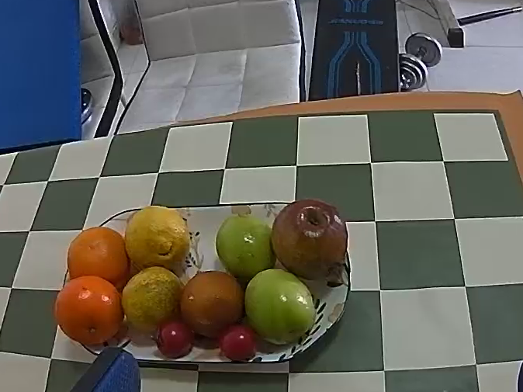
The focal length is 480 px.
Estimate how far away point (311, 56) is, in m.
1.619
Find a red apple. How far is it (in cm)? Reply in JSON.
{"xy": [311, 231], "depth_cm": 37.4}
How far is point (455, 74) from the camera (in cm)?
168.3
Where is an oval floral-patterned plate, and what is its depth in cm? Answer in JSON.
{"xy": [203, 220], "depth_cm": 45.7}
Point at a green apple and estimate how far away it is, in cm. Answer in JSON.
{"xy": [281, 315], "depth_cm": 36.4}
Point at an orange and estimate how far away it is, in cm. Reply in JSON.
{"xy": [87, 305], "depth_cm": 35.6}
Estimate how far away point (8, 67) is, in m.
0.911
